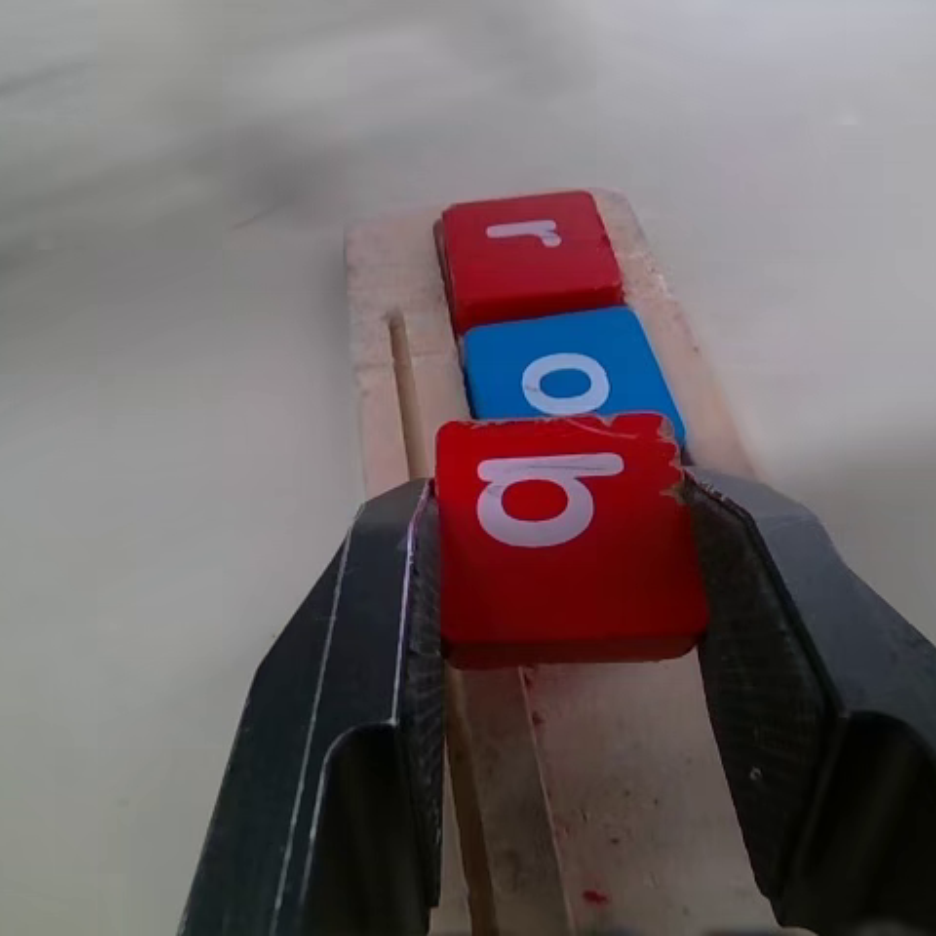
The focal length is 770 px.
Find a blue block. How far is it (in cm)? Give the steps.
Pixel: (578, 361)
Endpoints: (465, 352), (661, 375)
Apparent size = sqrt((661 - 465)^2 + (375 - 352)^2) = 197 px
Real size ≈ 3.3 cm
Distance = focal length * real size / apparent size = 770 * 3.3 / 197 = 12.9 cm
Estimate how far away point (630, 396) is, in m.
0.126
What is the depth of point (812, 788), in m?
0.061
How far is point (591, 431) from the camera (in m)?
0.102
